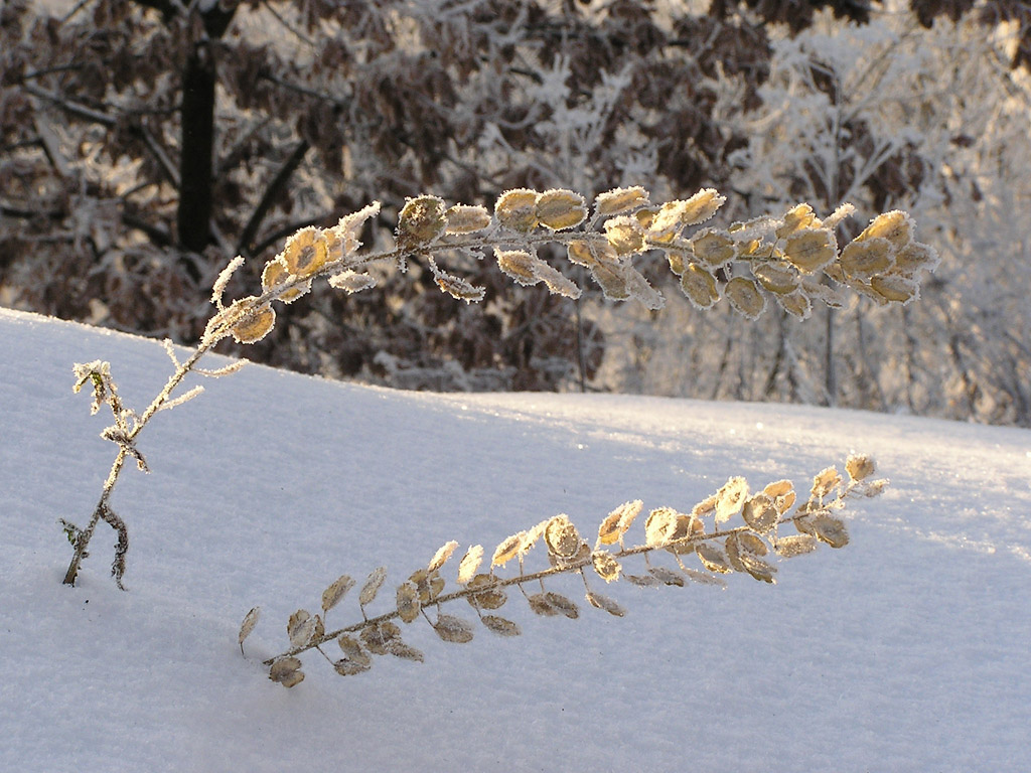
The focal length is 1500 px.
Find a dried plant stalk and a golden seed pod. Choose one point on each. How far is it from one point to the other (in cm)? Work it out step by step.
Dried plant stalk: at (606, 565), depth ~ 27.8 cm
Golden seed pod: at (685, 213), depth ~ 27.4 cm
Offset across the image ~ 6.6 cm
Depth offset = 27.8 - 27.4 = 0.4 cm
Straight-line distance = sqrt(offset across the image**2 + depth offset**2) = sqrt(6.6**2 + 0.4**2) = 6.6 cm
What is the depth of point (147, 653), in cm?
29.1
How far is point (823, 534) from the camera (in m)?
0.28
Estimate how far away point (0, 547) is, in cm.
31.0
